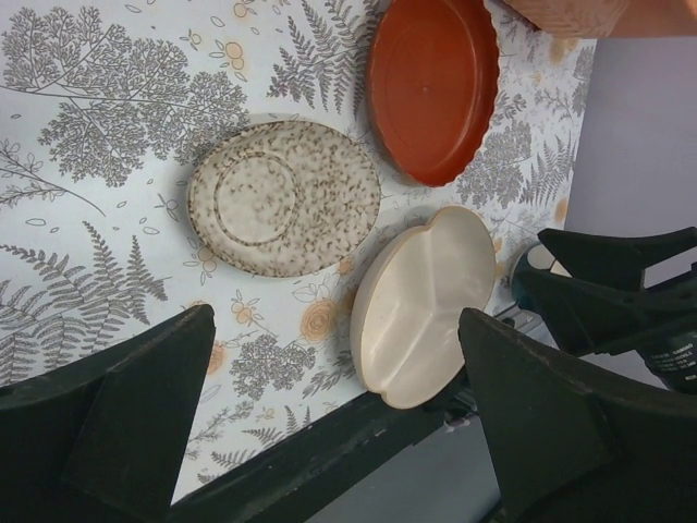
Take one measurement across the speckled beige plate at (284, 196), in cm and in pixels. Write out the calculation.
Physical span ≈ 11.0 cm
Opposite edges: (284, 122), (284, 276)
Span in pixels = 276 − 122 = 154 px
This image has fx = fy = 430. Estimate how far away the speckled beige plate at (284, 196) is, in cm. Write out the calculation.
Distance = focal length × physical span / span in pixels = 430 × 11.0 / 154 = 30.7 cm
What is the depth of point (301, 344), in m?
0.376
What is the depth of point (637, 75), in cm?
58.5
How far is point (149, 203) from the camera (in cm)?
26.1
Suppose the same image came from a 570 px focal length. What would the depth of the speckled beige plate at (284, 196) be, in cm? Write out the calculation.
Distance = focal length × physical span / span in pixels = 570 × 11.0 / 154 = 40.7 cm
